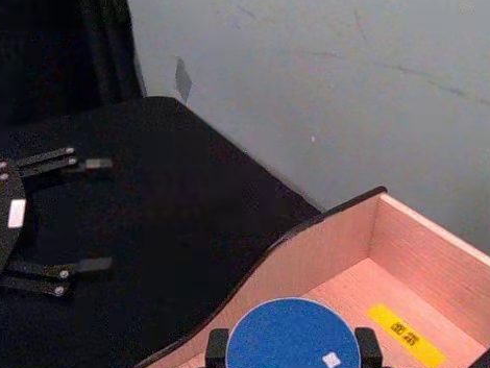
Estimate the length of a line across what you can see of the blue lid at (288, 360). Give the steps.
Real size ≈ 4.6 cm
Endpoints: (226, 360), (360, 360)
Size in the image = 360 − 226 = 134 px
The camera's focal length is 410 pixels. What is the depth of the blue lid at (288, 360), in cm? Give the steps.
Depth = focal length × real size ÷ size in the image = 410 × 4.6 ÷ 134 = 14.1 cm
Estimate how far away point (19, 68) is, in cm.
72.0
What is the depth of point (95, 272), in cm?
24.3
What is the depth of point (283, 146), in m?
0.500
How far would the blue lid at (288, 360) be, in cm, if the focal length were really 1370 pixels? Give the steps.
Depth = focal length × real size ÷ size in the image = 1370 × 4.6 ÷ 134 = 47.0 cm
